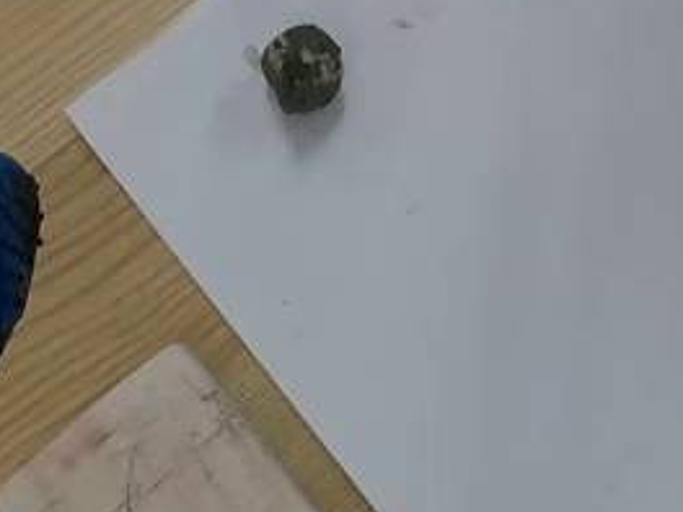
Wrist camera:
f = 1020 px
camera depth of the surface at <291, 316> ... 26.4 centimeters
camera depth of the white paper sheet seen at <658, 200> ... 26.3 centimeters
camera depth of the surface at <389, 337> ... 26.1 centimeters
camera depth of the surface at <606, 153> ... 26.7 centimeters
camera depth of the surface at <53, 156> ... 28.1 centimeters
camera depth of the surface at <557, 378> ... 25.5 centimeters
